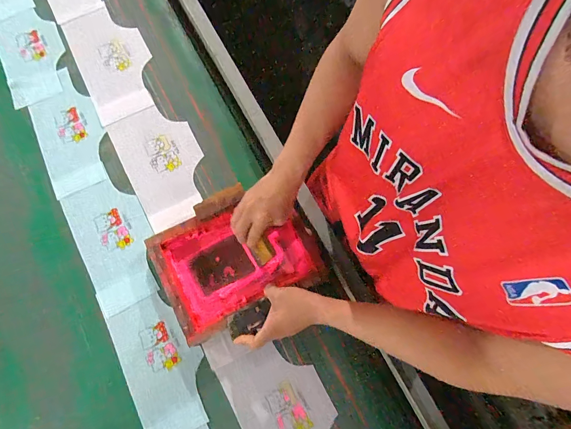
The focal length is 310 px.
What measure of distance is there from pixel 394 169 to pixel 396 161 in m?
0.01

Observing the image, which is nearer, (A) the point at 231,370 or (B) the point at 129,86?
(A) the point at 231,370

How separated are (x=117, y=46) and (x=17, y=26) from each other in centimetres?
23.6

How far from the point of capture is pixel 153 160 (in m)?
0.62

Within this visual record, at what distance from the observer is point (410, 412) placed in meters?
0.53

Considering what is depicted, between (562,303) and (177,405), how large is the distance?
553 mm

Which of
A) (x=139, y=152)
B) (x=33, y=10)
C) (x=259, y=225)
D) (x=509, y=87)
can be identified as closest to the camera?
(x=509, y=87)

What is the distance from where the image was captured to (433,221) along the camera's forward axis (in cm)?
29.4

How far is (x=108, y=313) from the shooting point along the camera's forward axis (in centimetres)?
55.5

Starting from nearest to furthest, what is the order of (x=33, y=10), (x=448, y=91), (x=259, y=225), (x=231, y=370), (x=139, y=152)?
(x=448, y=91) < (x=259, y=225) < (x=231, y=370) < (x=139, y=152) < (x=33, y=10)

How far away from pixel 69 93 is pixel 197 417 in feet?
2.21

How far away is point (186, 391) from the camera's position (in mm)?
532

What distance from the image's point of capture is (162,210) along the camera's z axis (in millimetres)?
595

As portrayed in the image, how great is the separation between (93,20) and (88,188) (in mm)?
384

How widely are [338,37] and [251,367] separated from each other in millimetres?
543

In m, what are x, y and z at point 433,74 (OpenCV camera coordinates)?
(0.113, -0.107, 0.238)

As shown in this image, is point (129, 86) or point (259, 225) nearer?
point (259, 225)

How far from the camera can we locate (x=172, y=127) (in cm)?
63.3

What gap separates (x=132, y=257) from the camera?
581 millimetres

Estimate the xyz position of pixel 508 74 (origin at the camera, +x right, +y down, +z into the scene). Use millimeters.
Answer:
(137, -86, 192)

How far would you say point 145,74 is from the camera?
0.67 metres

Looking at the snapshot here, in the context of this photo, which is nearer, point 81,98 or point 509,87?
point 509,87

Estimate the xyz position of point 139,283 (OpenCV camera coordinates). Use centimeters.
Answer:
(-26.8, 12.6, 57.2)
